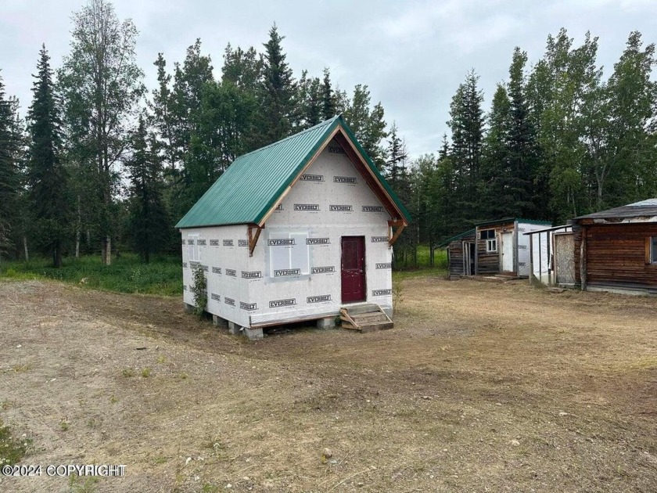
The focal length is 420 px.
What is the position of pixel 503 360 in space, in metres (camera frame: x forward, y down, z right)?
(8.76, 2.35, 3.61)

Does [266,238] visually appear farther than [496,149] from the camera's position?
No

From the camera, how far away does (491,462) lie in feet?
14.5

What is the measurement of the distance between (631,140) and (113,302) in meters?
33.5

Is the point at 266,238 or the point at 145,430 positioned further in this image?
the point at 266,238

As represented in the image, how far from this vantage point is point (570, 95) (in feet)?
101

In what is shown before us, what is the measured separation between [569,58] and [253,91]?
92.3 feet

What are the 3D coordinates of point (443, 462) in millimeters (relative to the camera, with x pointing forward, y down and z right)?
(4402, 2243, 1197)

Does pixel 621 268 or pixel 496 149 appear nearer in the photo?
pixel 621 268

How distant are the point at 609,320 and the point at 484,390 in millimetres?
9234

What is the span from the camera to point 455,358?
29.3ft

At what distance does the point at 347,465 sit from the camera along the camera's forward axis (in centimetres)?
438

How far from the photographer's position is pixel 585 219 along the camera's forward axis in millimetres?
19109

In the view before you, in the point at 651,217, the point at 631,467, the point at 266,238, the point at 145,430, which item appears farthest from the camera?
the point at 651,217

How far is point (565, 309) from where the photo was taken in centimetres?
1588

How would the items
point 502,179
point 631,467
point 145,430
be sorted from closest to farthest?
point 631,467
point 145,430
point 502,179

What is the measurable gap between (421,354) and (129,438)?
20.4ft

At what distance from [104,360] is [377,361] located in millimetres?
5346

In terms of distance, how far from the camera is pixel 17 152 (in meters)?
34.0

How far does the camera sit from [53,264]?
102ft

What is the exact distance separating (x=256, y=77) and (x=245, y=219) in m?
39.9

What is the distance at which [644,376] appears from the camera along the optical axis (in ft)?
24.2

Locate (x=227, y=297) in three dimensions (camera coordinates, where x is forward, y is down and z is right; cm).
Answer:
(1270, 153, -301)
